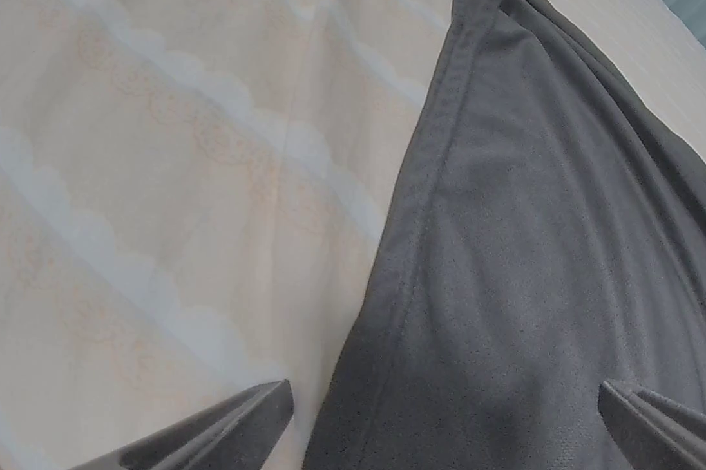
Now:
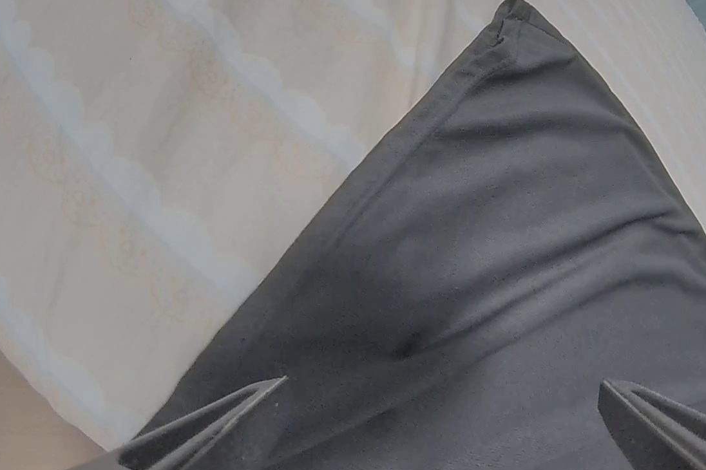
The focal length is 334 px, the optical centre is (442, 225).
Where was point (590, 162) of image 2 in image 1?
[547, 101]
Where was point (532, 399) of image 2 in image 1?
[516, 390]
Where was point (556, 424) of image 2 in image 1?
[561, 424]
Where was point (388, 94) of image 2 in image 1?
[279, 44]
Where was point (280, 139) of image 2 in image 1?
[155, 94]
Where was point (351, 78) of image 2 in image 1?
[239, 35]
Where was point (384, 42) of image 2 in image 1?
[279, 2]
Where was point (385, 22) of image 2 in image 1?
out of view
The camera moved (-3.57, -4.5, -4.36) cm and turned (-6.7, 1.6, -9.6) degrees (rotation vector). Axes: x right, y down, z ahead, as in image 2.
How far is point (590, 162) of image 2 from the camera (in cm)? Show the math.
In image 1: (547, 101)
Lens distortion: too large to triangulate
Estimated depth: about 24.4 cm
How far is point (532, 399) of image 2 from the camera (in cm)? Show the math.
In image 1: (516, 390)
Lens distortion: too large to triangulate
Estimated depth: about 17.5 cm
